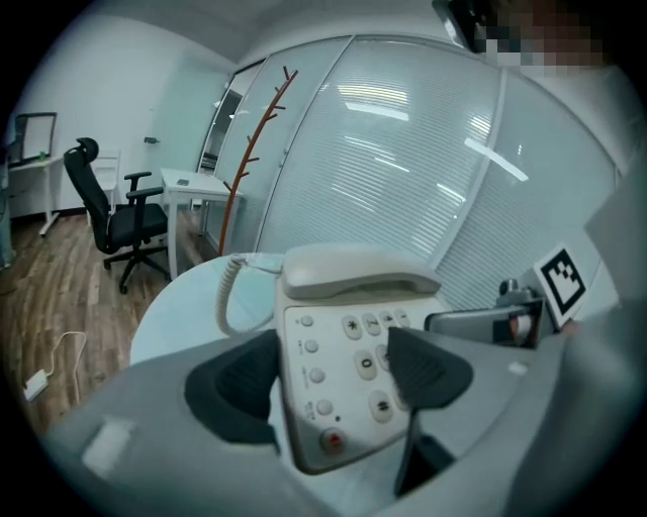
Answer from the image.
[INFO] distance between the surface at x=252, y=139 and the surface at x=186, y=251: 143.0cm.
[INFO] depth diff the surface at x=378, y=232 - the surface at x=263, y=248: -43.2cm.
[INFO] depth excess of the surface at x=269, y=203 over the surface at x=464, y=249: 50.5cm.
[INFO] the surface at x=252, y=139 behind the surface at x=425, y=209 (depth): 13.1cm.
